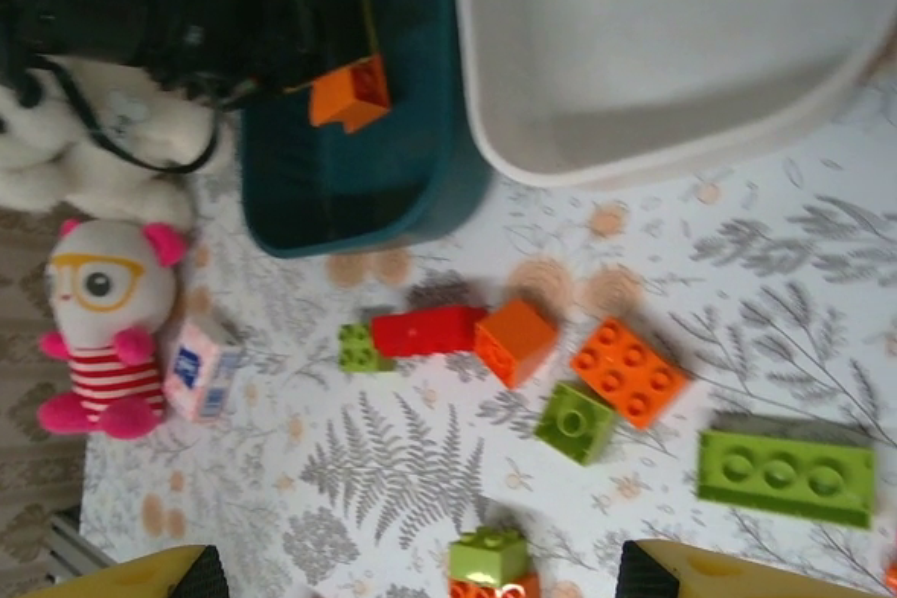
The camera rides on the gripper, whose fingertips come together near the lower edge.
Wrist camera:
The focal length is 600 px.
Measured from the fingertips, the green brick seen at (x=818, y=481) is 22 centimetres away.
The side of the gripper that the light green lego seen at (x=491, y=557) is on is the right.
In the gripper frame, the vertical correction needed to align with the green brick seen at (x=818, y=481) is 8 centimetres down.
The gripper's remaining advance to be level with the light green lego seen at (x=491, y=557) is 16 centimetres.
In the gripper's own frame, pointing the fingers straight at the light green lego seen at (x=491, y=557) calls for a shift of 4 centimetres right and 16 centimetres down.
